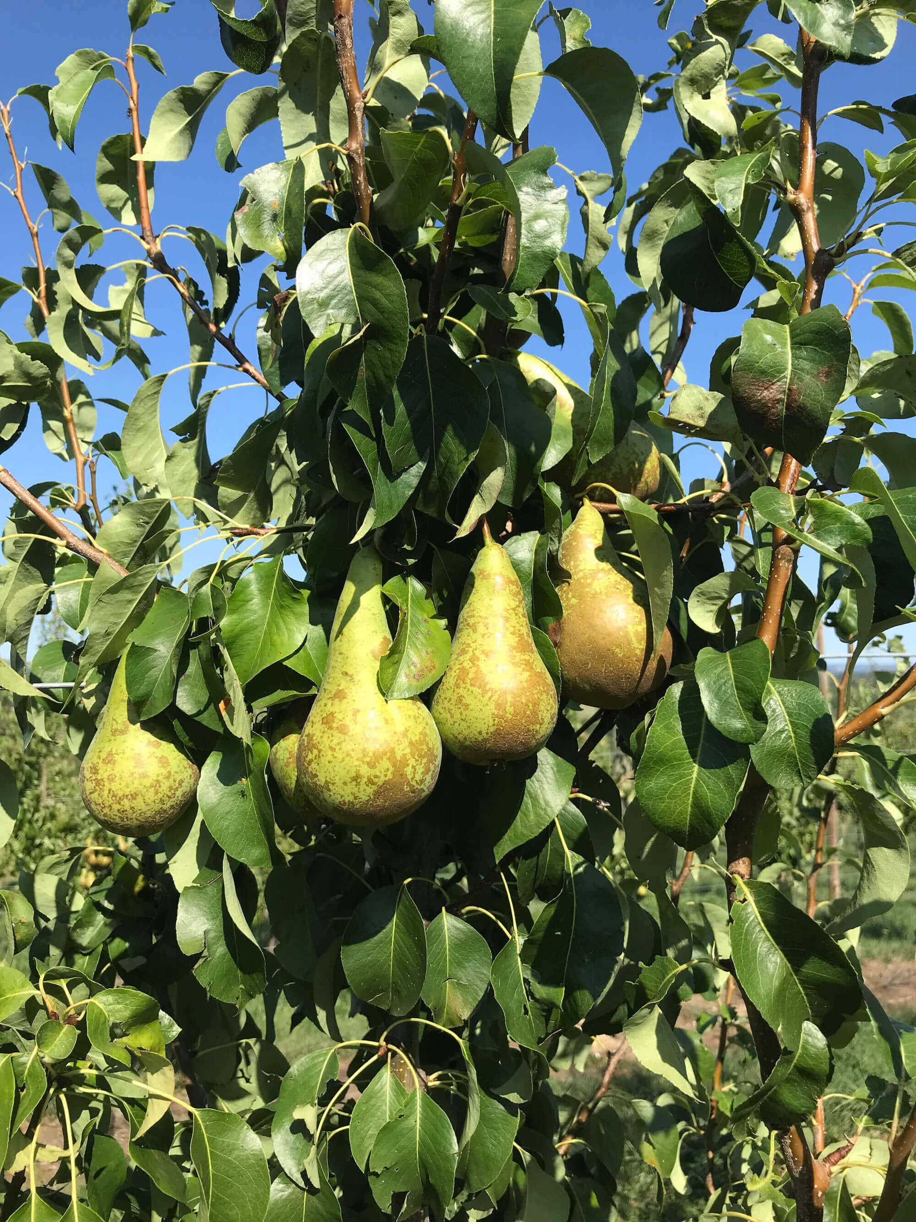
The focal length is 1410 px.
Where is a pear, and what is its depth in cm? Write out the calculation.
Pixel: (364, 724)
Edges: (357, 552), (372, 826)
Size in pixels = sqrt((372 - 357)^2 + (826 - 552)^2) = 274 px
Real size ≈ 12.1 cm
Depth = focal length * real size / size in pixels = 1410 * 12.1 / 274 = 62.3 cm
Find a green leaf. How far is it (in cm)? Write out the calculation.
Pixel: (359, 310)
Edges: (337, 230), (379, 408)
Size in pixels = sqrt((379 - 337)^2 + (408 - 230)^2) = 183 px
Real size ≈ 7.5 cm
Depth = focal length * real size / size in pixels = 1410 * 7.5 / 183 = 57.8 cm
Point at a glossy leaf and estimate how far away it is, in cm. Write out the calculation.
Pixel: (689, 770)
Edges: (683, 683), (694, 847)
Size in pixels = sqrt((694 - 683)^2 + (847 - 683)^2) = 164 px
Real size ≈ 7.1 cm
Depth = focal length * real size / size in pixels = 1410 * 7.1 / 164 = 61.0 cm
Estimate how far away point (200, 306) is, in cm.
91.1
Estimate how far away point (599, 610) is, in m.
0.66
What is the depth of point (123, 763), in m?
0.68
